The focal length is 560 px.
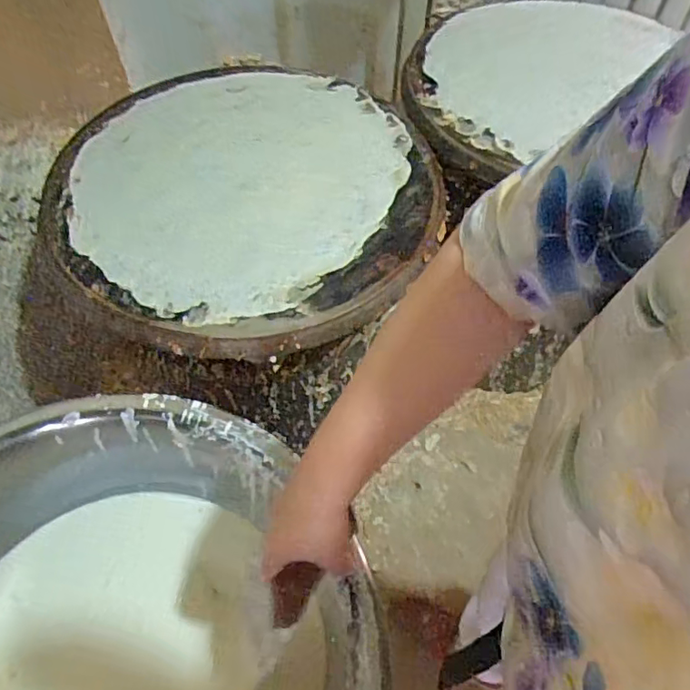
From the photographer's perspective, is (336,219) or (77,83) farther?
(77,83)

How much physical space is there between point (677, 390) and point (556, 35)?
48.36 inches

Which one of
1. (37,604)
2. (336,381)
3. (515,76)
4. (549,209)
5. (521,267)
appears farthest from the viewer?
(515,76)

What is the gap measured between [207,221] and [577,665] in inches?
25.87

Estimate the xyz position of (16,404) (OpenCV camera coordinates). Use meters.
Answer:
(-0.587, 0.106, 1.006)

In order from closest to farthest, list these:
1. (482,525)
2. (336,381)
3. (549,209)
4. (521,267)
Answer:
(549,209)
(521,267)
(336,381)
(482,525)

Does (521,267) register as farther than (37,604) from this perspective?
No

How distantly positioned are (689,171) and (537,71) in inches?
46.37

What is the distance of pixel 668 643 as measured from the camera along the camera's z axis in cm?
21.9

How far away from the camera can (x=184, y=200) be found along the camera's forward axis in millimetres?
783

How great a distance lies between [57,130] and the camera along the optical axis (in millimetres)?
1071

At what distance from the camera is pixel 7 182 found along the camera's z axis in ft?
3.183

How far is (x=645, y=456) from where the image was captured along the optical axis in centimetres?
22.4

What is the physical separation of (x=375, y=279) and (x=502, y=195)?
1.336ft

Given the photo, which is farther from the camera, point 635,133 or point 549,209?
point 549,209

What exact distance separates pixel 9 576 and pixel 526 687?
0.577 meters

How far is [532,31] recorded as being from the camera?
1151 millimetres

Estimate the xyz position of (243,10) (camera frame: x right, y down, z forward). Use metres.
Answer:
(-0.196, -0.649, 1.092)

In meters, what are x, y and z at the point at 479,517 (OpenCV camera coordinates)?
(0.326, 0.415, 1.359)

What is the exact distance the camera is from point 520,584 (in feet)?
1.213

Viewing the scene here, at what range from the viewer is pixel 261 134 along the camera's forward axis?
0.859m

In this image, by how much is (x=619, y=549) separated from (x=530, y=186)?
7.82 inches

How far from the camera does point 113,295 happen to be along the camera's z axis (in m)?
0.722
